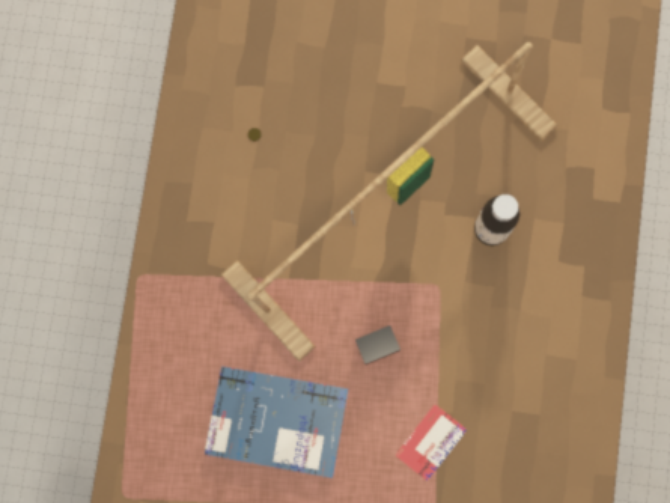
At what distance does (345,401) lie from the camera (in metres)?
1.18

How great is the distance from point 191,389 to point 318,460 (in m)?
0.20

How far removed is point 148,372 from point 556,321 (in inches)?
21.86

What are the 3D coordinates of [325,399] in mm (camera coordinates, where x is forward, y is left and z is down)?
(1182, 12, 196)

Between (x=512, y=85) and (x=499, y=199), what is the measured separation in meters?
0.20

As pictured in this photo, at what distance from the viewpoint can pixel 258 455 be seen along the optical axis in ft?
3.85

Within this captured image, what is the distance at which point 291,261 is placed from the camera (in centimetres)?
106.0

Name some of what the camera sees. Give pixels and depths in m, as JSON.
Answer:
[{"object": "sponge", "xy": [410, 176], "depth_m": 1.085}, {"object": "block", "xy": [377, 345], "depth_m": 1.174}, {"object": "bottle", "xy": [497, 220], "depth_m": 1.116}]

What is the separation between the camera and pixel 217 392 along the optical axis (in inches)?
46.85

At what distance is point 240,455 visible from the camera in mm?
1174

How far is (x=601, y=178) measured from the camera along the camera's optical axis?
4.056 feet

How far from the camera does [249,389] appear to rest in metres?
1.19

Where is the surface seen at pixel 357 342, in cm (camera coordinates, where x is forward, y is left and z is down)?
(117.6, -2.9, 12.0)

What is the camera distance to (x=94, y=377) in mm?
2068
